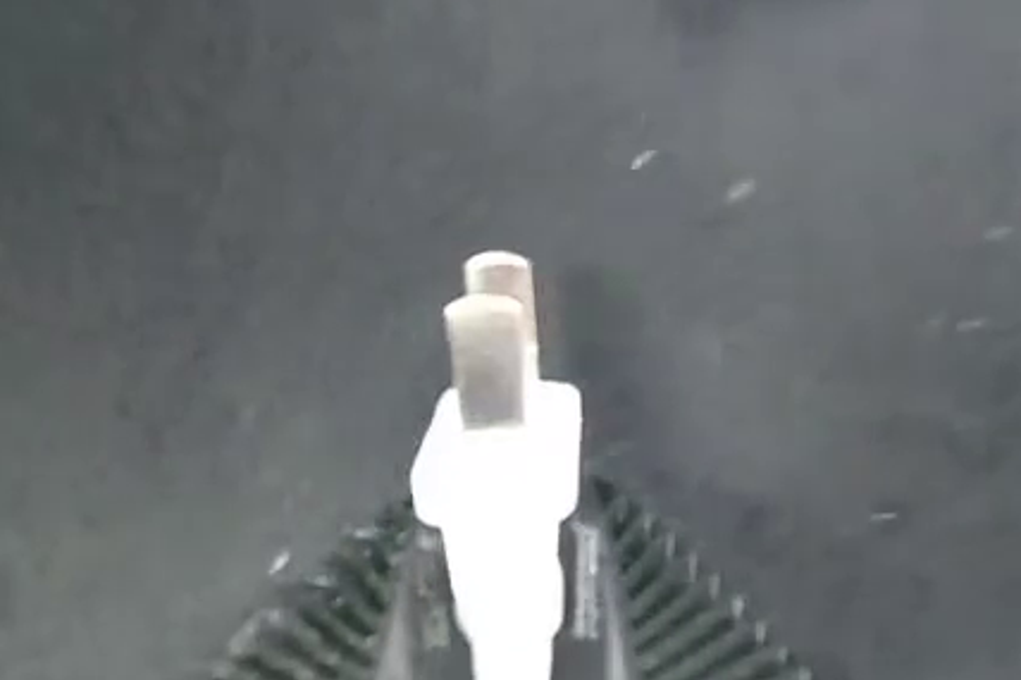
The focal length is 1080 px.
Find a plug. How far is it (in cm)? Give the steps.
Location: (502, 552)
Edge pixels: (413, 497), (566, 518)
Size in the image = √((566 - 413)² + (518 - 497)²) = 154 px
Actual size ≈ 1.7 cm
Depth = focal length · actual size / size in the image = 1080 · 1.7 / 154 = 11.9 cm
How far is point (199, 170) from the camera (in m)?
0.116
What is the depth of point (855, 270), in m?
0.128
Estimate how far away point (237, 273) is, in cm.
12.0
